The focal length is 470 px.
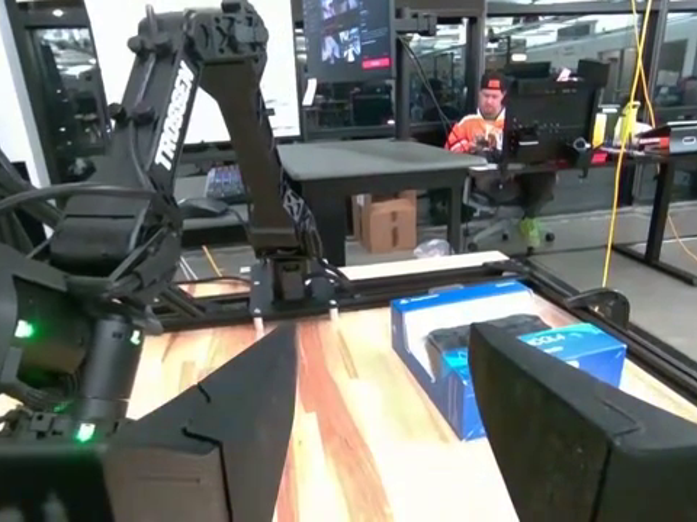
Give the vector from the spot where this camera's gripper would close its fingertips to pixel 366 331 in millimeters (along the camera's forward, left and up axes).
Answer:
(510, -14, -74)

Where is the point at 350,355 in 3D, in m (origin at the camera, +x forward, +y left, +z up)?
(0.563, -0.002, -0.114)

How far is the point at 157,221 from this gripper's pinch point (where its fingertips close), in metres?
0.233

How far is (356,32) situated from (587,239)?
9.711 feet

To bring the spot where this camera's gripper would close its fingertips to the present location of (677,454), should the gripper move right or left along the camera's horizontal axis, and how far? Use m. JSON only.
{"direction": "right", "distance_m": 0.025}

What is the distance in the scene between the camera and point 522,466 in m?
0.081

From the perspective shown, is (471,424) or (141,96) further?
(471,424)

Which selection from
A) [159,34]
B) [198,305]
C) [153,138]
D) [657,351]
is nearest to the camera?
[153,138]

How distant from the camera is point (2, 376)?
0.715 ft

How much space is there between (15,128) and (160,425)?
3.736 meters

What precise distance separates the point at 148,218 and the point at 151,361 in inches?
13.20

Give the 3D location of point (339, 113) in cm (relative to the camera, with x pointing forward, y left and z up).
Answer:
(339.8, 6.9, 106.7)

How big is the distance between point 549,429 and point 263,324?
1.937ft

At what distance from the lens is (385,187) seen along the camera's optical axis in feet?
3.384

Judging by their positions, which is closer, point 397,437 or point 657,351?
point 397,437

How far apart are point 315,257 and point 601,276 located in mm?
2669

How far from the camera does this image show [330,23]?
1.184 meters

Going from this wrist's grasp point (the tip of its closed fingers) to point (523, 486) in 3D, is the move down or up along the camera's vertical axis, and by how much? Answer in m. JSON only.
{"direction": "down", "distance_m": 0.021}

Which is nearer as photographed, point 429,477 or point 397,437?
point 429,477

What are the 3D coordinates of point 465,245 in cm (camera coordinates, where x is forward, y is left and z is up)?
(327.5, -81.1, 10.6)

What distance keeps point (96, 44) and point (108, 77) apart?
19.2 centimetres

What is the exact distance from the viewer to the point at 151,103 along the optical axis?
13.45 inches

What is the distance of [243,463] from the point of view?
2.59 inches

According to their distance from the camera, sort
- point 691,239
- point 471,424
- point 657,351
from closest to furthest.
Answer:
point 471,424, point 657,351, point 691,239

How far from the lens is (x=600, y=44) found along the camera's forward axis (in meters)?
3.611

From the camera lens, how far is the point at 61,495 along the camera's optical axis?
3.5 cm

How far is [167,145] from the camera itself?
334 mm
